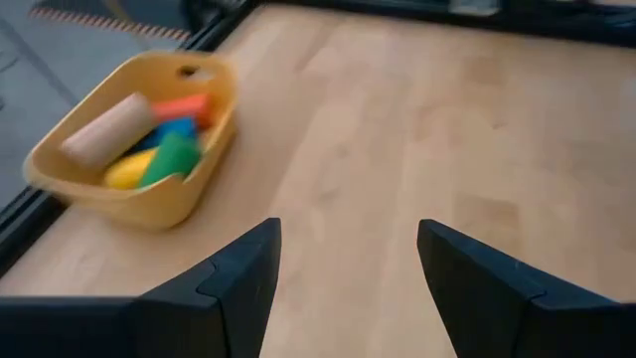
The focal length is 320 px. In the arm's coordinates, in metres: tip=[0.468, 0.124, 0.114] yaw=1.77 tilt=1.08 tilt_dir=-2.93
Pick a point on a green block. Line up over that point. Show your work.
Green block: pixel (177, 155)
Where the gripper would land: (339, 340)
Error right in the image ≈ -0.111 m
Error up in the image ≈ 0.105 m
Image right, in the arm's axes = (cos(yaw), sin(yaw)) = (cos(1.77), sin(1.77)) = (-0.198, 0.980)
Image up, in the arm's axes = (-sin(yaw), cos(yaw)) = (-0.980, -0.198)
Move = error right × image right + error up × image up = -0.111 × (-0.198, 0.980) + 0.105 × (-0.980, -0.198) = (-0.081, -0.130) m
Target = tip + move = (0.468, 0.124) + (-0.081, -0.130) = (0.387, -0.006) m
Distance to move = √((-0.081)² + (-0.130)²) = 0.153 m
Lined up already (within 0.02 m)? 0.153 ≥ 0.02, so no
